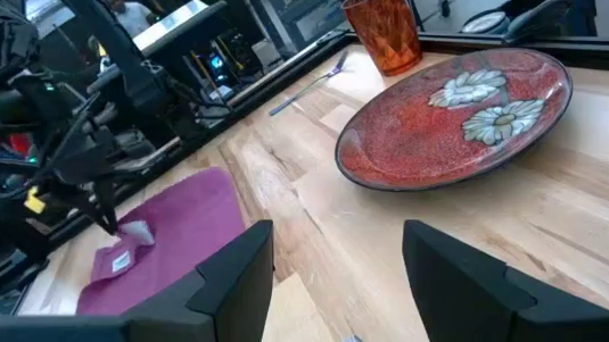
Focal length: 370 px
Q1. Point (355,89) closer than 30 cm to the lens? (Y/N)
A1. N

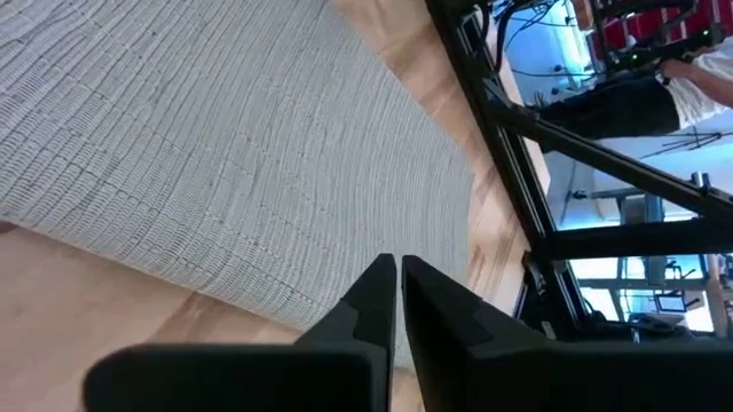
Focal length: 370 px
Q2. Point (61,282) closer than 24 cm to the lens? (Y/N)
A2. Y

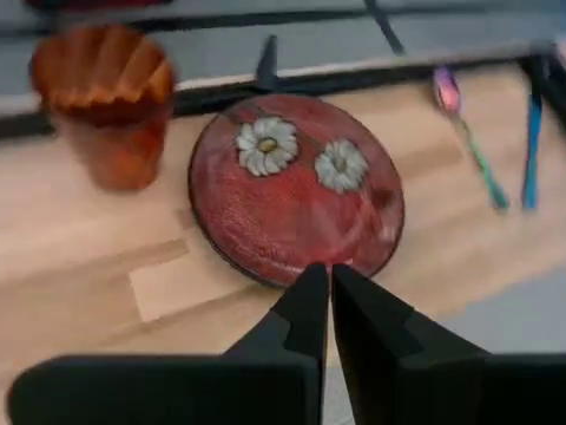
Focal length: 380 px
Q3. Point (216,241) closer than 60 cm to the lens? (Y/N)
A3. Y

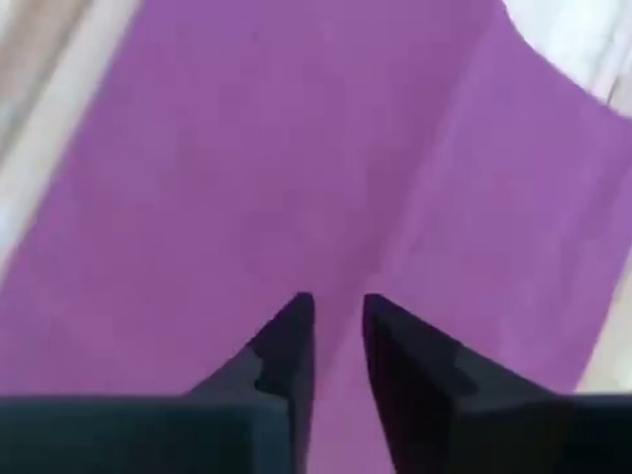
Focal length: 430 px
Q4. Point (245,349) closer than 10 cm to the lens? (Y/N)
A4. Y

